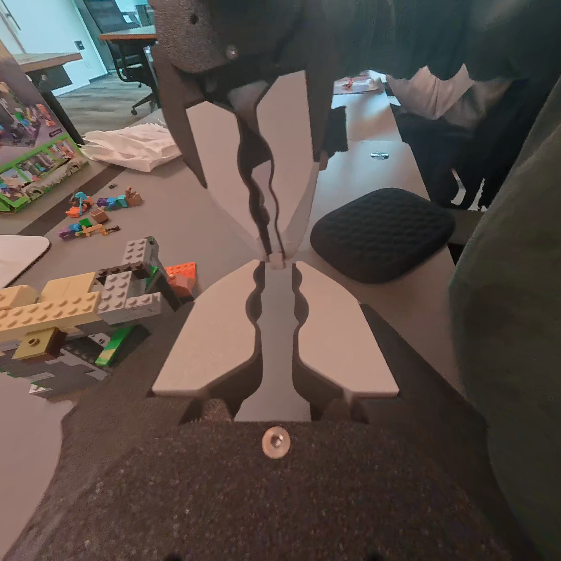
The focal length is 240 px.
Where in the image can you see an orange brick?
(183, 273)

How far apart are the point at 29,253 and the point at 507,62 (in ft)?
1.866

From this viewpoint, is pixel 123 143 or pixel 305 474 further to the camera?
pixel 123 143

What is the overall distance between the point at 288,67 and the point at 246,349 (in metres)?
0.131

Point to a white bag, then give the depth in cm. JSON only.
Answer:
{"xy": [130, 145], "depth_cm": 47.7}

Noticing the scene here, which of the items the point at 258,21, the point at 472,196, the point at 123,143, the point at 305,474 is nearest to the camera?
the point at 305,474

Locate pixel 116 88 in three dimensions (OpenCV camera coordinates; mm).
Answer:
(-2844, -3341, 4088)

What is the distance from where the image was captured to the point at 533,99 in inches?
23.87

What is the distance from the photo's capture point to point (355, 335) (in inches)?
3.17

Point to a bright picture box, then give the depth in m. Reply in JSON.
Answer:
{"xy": [30, 152], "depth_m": 0.408}

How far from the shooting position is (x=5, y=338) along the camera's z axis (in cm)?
13.7

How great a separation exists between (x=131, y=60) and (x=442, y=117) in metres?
3.547

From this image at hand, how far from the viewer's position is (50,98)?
163.0 cm

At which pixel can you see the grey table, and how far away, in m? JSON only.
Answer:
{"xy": [188, 218], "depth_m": 0.361}

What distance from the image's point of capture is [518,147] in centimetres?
70.6

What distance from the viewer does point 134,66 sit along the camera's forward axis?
8.800 feet

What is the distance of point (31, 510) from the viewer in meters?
0.156

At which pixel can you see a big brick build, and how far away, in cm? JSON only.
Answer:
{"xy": [121, 290], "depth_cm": 15.0}

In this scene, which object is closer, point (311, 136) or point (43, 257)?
point (311, 136)

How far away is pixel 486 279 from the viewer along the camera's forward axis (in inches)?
7.77

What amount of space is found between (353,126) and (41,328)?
704 millimetres

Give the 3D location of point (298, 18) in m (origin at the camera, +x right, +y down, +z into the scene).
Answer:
(0.008, -0.120, 0.108)
